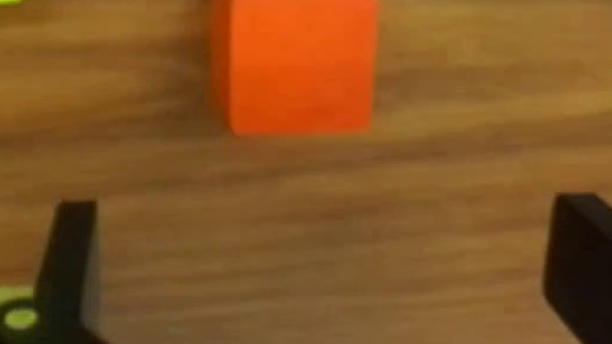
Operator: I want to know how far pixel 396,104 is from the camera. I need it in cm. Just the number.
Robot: 22.1
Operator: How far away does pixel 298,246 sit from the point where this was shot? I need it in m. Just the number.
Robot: 0.228
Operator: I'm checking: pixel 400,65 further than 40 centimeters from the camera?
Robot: Nope.
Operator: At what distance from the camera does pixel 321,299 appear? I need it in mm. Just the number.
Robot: 234
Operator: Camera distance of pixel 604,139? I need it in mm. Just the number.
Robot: 236
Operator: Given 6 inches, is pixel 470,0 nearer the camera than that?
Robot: Nope.
